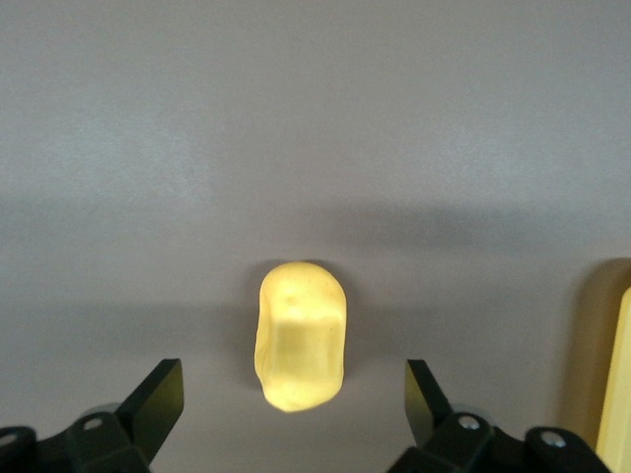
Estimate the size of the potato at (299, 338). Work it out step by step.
Real size ≈ 8.3 cm
Edge pixels: (296, 411), (304, 262)
Size in the image = √((304 - 296)² + (411 - 262)²) = 149 px
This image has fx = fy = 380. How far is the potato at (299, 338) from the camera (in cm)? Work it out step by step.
Distance from the camera = focal length × real size / size in the image = 380 × 8.3 / 149 = 21.2 cm
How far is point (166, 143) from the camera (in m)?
0.242
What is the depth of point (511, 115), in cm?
25.3
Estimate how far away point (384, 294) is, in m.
0.260
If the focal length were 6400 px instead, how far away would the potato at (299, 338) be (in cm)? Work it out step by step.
Distance from the camera = focal length × real size / size in the image = 6400 × 8.3 / 149 = 356.5 cm
